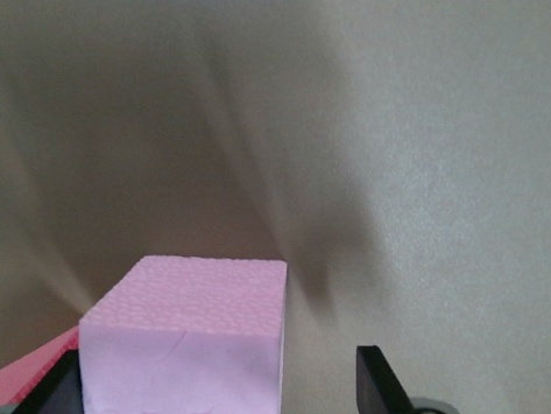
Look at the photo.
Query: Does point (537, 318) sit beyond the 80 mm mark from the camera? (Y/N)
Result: Y
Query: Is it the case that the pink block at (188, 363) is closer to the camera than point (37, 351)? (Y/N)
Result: Y
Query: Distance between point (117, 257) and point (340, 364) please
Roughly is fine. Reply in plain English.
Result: approx 102 mm
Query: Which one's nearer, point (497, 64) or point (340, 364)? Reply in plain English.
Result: Should be point (497, 64).
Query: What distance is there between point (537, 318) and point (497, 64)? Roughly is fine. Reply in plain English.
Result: It's about 98 mm.
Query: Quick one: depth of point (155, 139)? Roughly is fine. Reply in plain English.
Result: It's 172 mm away.
